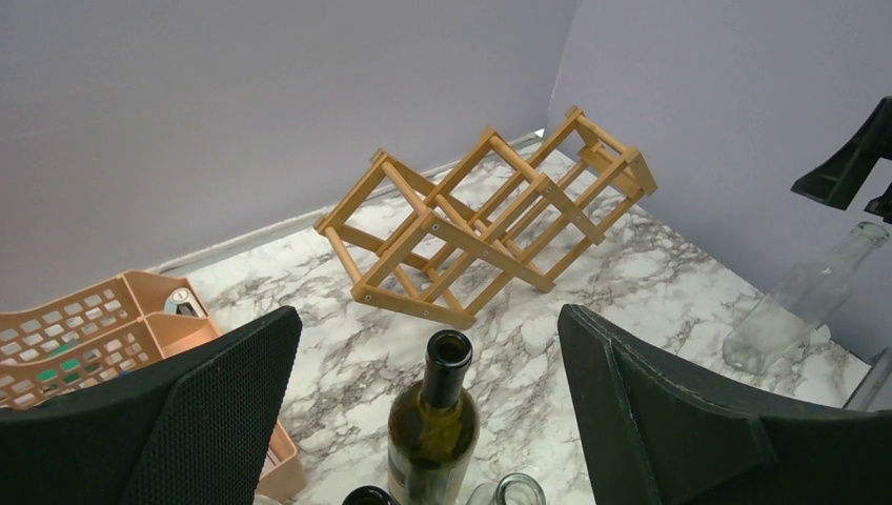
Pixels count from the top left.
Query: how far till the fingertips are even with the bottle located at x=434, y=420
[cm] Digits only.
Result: 4.1
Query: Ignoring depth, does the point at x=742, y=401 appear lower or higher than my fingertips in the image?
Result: lower
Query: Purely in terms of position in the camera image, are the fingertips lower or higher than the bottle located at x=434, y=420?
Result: higher
